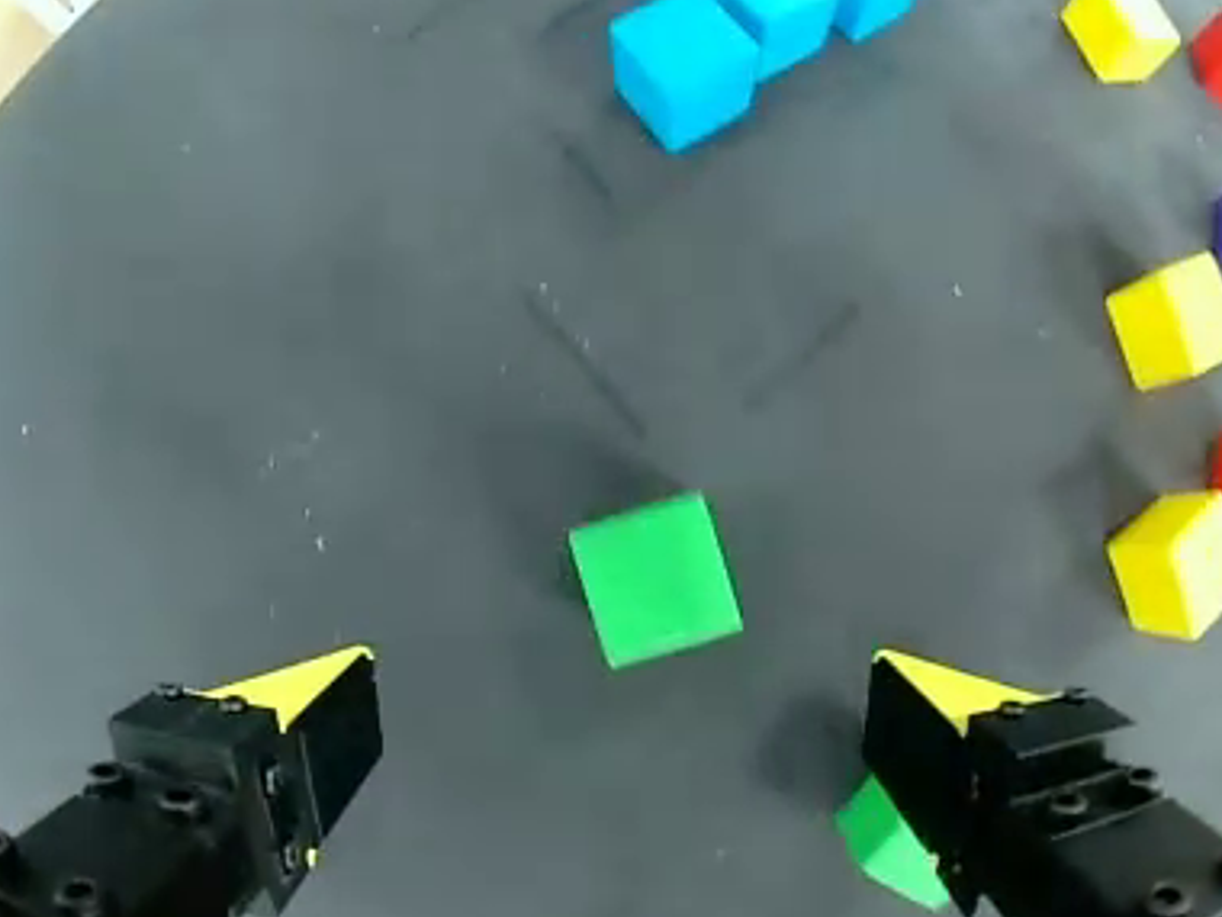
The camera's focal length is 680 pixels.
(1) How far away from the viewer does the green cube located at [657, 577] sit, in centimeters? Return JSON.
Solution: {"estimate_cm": 13.9}
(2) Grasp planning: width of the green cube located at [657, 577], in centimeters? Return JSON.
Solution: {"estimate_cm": 2.9}
